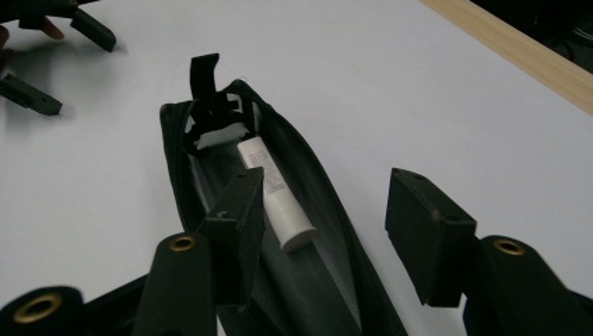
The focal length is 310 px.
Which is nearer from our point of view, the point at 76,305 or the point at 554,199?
the point at 76,305

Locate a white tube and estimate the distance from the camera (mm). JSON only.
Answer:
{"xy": [274, 202], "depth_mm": 209}

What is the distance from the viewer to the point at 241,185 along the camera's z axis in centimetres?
8.9

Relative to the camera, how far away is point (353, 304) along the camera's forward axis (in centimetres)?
19.0

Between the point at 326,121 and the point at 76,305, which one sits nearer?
the point at 76,305

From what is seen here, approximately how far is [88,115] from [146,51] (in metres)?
0.099

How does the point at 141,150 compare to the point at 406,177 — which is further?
the point at 141,150

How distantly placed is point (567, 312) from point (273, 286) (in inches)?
6.50

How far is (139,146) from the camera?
0.854ft

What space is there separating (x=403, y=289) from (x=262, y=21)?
0.322 meters

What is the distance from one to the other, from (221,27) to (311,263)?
0.960 feet

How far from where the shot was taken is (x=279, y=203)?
0.208 metres

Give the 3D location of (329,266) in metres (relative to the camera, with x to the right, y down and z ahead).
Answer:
(0.022, 0.066, 0.202)

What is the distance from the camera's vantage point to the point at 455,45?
1.102 feet

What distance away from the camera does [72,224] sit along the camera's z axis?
0.221 metres

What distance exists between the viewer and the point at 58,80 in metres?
0.307

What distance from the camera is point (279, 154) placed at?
0.767 ft

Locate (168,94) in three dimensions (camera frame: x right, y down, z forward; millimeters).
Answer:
(-124, -71, 294)
